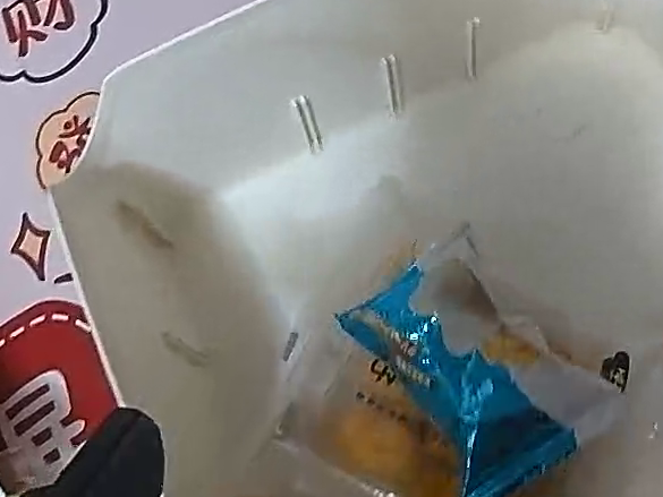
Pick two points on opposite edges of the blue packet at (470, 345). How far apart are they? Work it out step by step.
Actual size ≈ 7.2 cm
Endpoints: (415, 263), (553, 466)
Size in pixels = √((553 − 415)² + (466 − 263)²) = 245 px
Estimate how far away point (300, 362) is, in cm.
22.9
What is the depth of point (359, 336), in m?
0.208
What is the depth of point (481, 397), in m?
0.185
